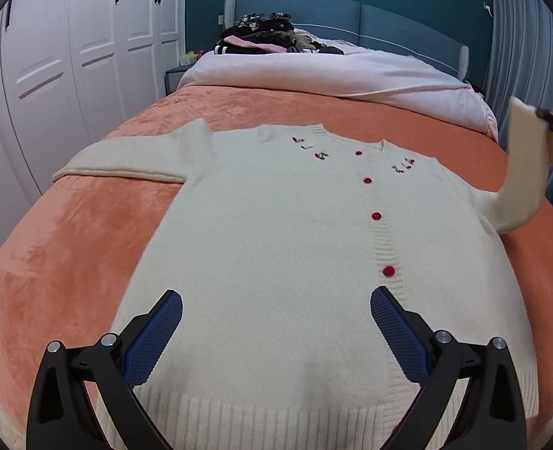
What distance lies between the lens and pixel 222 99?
2.058 ft

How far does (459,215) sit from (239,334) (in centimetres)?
36.2

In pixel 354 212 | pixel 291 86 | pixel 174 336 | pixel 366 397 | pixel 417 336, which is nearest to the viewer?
pixel 417 336

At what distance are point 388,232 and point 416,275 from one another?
6.2cm

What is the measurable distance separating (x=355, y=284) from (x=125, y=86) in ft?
5.134

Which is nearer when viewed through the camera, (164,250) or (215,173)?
(164,250)

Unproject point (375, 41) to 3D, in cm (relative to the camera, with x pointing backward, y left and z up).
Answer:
(-116.3, -71.6, 131.0)

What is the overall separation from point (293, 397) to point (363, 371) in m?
0.057

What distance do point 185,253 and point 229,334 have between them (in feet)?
0.298

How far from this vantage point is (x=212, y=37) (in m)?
1.408

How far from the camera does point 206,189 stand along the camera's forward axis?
283 mm

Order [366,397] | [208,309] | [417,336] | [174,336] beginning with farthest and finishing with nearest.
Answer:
[208,309] → [174,336] → [366,397] → [417,336]

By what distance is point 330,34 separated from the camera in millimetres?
1184

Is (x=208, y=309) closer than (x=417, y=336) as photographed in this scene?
No

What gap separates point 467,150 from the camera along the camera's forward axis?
1.971 feet

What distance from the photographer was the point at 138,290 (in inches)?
6.76

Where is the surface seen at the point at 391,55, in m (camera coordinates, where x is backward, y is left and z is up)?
(-0.881, -0.620, 0.902)

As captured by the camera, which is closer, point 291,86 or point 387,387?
point 387,387

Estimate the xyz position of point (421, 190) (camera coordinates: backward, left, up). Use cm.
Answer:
(-33.0, -24.2, 5.6)

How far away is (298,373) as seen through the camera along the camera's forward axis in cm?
14.5

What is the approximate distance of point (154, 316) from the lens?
0.082 metres

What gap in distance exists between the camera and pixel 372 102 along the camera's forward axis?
0.776 m

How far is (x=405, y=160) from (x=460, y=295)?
29.7 centimetres
